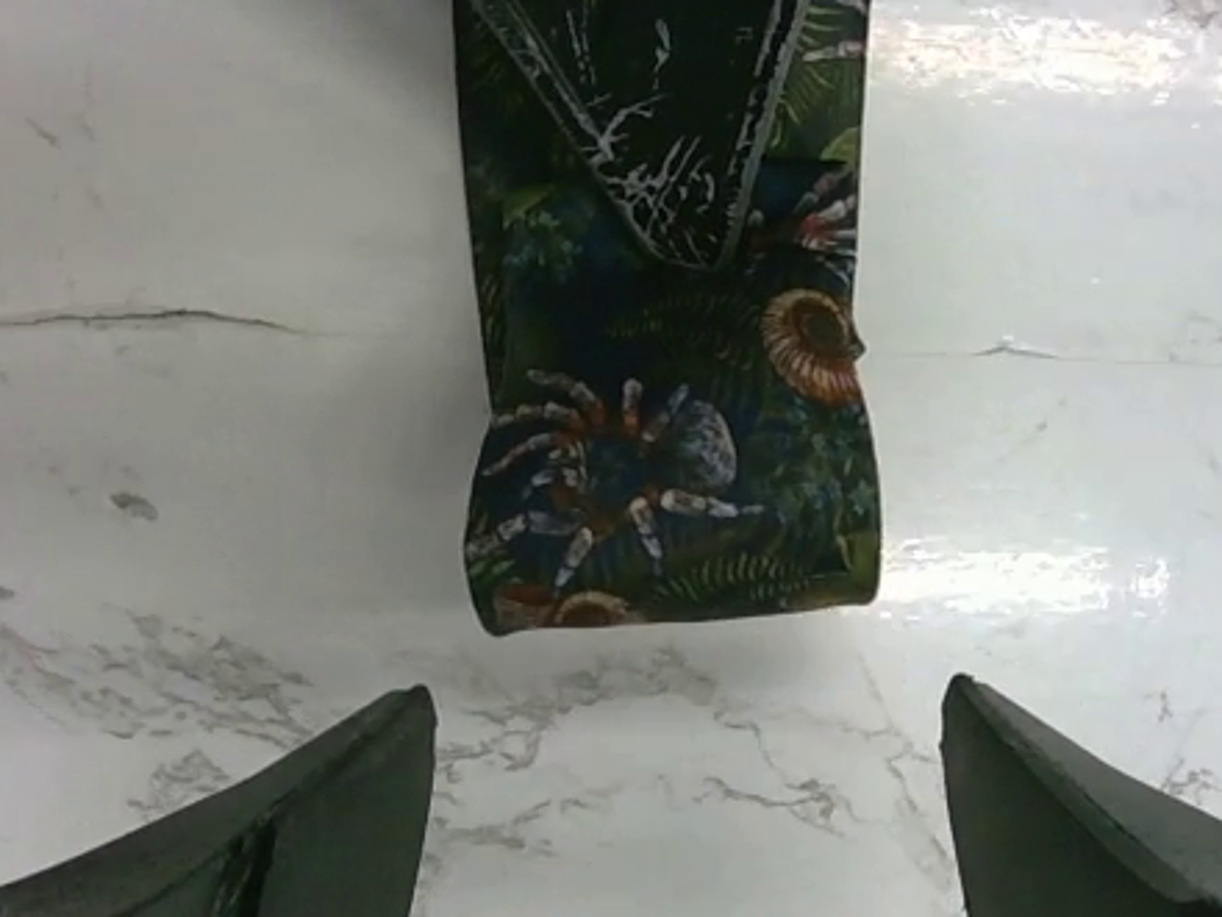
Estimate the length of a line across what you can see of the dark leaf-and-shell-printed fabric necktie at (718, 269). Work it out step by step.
Real span ~ 5.8 cm
Endpoints: (476, 269), (854, 269)
Span in pixels = 854 - 476 = 378 px
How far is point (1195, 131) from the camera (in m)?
0.176
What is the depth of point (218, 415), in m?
0.176
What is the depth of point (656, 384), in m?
0.144
